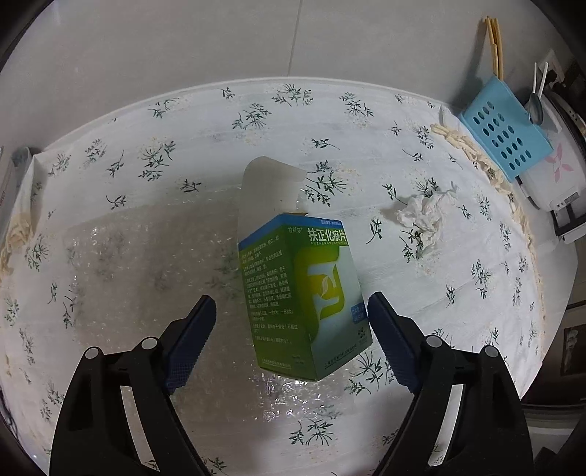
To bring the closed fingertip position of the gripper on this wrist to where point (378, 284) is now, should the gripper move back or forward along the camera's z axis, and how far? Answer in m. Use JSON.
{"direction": "forward", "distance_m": 0.038}

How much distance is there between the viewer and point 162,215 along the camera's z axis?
16.2 centimetres

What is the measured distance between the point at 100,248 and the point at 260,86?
24.2 centimetres

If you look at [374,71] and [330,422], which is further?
[374,71]

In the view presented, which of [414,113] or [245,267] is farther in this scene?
[414,113]

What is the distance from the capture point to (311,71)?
23.0cm

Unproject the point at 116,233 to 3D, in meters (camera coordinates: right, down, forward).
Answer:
(-0.149, -0.006, 0.151)

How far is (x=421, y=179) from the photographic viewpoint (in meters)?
0.212

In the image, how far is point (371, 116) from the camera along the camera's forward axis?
232 mm

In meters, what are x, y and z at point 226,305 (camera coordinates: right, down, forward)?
(-0.045, 0.045, 0.148)

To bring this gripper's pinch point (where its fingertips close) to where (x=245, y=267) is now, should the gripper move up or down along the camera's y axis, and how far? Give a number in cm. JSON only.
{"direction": "up", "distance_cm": 2.1}

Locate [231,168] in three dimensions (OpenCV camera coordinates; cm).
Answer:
(-5.1, -6.2, 18.3)

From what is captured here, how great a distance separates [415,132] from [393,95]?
0.257 feet

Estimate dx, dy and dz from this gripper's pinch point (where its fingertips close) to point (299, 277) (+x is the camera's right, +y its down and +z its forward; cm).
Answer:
(0.4, -1.9, -3.7)

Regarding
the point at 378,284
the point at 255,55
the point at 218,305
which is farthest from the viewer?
the point at 255,55

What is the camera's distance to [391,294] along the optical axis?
167 mm

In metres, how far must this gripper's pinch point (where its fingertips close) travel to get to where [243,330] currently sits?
0.045

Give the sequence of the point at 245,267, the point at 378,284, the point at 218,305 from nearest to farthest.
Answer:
the point at 245,267 < the point at 218,305 < the point at 378,284

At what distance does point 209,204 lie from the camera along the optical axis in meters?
0.170

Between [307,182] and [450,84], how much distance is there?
1.155 ft

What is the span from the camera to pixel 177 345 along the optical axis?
69 mm

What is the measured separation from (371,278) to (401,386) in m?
0.100

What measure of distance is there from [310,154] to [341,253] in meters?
0.123

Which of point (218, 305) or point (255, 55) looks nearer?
point (218, 305)

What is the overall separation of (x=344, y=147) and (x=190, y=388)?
0.818 ft

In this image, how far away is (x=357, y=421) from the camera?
0.428 ft

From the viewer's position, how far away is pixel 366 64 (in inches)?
8.80
